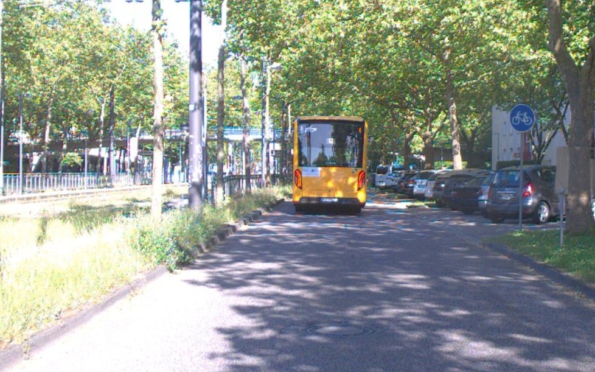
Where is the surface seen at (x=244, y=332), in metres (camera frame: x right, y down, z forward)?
(-0.48, 1.29, 9.15)

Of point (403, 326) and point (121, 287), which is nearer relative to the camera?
point (403, 326)

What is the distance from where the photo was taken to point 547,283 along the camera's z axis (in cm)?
1294

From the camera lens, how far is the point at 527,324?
31.1 ft

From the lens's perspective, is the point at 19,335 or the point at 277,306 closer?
the point at 19,335

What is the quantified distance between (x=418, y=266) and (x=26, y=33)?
1308 inches

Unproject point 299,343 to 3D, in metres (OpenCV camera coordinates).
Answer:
(0.02, 1.30, 8.57)

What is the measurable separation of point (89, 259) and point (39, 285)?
173 centimetres

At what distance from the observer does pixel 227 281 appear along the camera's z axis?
42.6ft

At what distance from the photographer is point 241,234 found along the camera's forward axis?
70.9 ft

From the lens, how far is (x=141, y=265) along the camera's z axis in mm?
12958

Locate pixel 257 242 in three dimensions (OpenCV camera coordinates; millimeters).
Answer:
(-804, 1075, 19911)

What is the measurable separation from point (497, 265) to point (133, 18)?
53.5 metres

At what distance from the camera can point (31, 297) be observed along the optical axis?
9094 mm

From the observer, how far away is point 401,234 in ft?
72.9

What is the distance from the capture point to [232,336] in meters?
8.84

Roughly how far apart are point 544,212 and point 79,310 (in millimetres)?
19787

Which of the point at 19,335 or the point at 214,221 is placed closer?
the point at 19,335

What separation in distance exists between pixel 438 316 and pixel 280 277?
3.77 meters

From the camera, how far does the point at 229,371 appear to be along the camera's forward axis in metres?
7.43

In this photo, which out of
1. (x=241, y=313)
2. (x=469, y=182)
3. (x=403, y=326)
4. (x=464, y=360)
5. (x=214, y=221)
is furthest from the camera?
(x=469, y=182)

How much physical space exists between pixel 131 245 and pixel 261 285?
6.05 ft

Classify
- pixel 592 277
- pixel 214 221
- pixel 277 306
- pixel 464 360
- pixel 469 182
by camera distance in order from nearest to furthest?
pixel 464 360 < pixel 277 306 < pixel 592 277 < pixel 214 221 < pixel 469 182
